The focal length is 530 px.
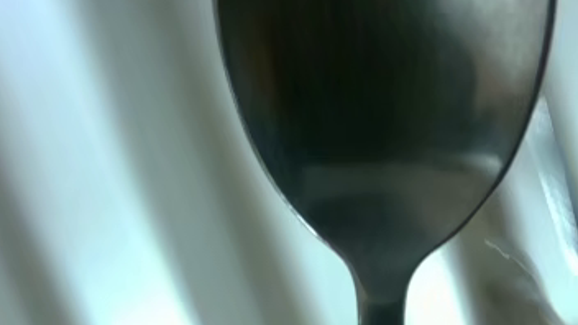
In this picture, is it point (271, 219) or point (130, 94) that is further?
point (271, 219)

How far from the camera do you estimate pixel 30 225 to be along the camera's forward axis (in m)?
0.266

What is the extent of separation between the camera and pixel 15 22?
26.1 centimetres

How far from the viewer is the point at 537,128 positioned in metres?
0.232

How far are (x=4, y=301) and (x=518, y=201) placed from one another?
0.237 m

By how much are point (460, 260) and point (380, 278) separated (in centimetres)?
16.6

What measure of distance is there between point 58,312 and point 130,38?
0.133m

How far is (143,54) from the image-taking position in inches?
9.24

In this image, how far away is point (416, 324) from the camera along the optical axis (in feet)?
0.784

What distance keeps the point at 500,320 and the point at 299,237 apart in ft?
0.340

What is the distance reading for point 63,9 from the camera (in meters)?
0.215

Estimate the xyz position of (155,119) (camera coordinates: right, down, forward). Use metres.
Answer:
(-0.053, -0.017, 0.231)

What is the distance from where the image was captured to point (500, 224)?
9.37 inches

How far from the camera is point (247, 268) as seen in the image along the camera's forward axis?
0.246 metres

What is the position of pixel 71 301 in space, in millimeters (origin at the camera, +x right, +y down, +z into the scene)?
(-101, 66, 266)

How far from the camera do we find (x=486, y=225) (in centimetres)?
23.8

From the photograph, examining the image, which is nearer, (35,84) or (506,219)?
(506,219)

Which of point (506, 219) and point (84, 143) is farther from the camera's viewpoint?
point (84, 143)

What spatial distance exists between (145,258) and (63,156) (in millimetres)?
59

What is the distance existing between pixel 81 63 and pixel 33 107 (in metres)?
0.064

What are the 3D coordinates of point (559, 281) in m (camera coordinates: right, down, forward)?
(0.130, 0.057, 0.238)
